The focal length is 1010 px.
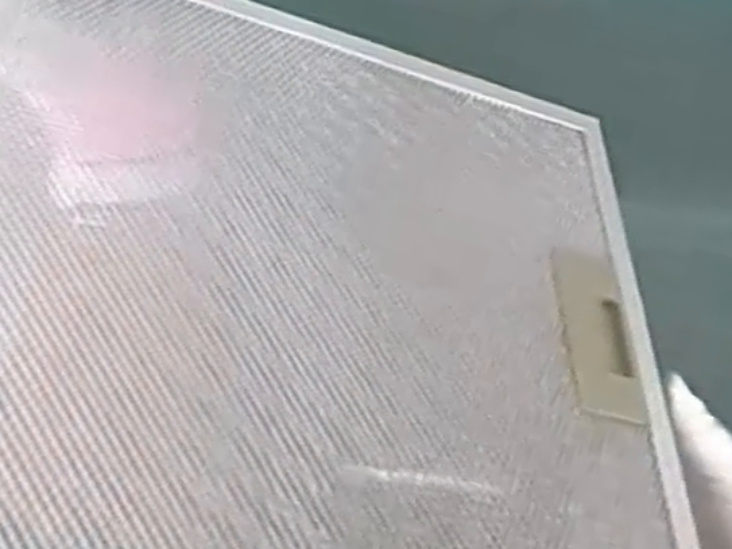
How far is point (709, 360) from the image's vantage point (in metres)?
1.207

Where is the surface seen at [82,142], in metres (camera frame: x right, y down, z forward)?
(-0.114, -0.054, 0.411)

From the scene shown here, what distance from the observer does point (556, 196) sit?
0.500 m

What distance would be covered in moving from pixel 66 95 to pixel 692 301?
951mm

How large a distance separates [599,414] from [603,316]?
55 millimetres

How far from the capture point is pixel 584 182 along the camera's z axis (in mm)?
519

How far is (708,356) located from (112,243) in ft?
3.156

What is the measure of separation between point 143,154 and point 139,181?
0.044 feet

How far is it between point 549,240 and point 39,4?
0.251 metres

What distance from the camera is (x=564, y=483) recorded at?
0.416m

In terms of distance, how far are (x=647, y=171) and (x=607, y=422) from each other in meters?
0.789

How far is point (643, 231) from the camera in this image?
47.51 inches

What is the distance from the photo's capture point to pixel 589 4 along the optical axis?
1090 millimetres

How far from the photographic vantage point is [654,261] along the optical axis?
3.996ft

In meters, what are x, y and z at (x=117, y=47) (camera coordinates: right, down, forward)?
(-0.105, -0.096, 0.429)

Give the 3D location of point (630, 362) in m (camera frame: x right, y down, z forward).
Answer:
(0.122, 0.040, 0.464)

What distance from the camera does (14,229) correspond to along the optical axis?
1.205 feet

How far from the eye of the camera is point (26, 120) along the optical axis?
15.52 inches
